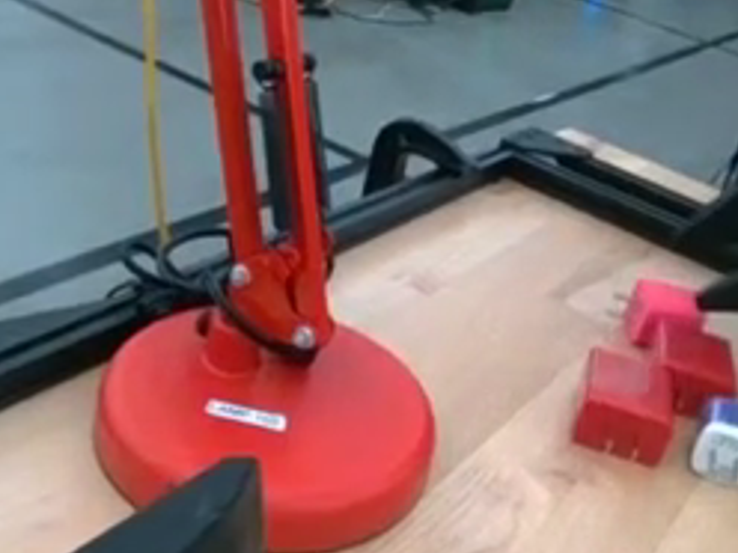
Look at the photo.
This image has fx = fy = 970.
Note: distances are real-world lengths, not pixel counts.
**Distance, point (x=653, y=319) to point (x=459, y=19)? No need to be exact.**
174 in.

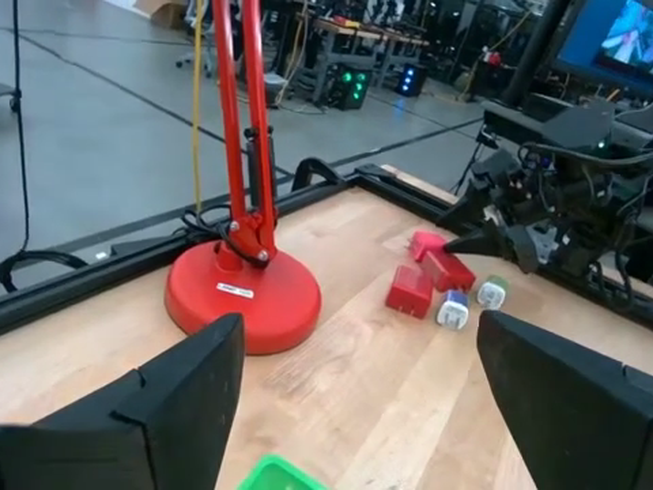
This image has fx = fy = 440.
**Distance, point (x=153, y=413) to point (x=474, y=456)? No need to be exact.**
14 in.

